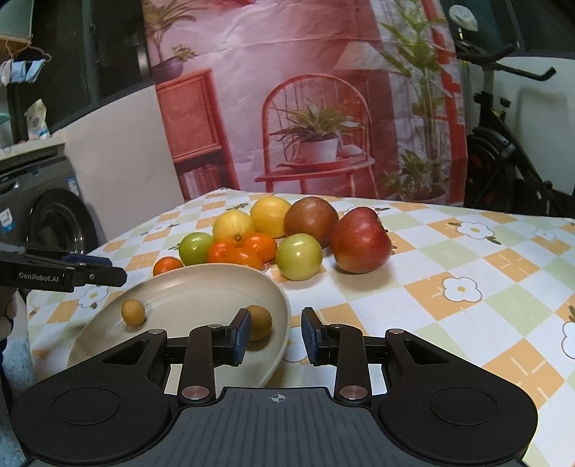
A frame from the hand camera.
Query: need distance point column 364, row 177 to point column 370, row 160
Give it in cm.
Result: About 7.4 cm.
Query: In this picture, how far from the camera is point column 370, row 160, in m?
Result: About 0.951 m.
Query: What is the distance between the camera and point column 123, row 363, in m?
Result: About 0.072 m.
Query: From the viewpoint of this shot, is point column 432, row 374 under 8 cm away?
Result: Yes.
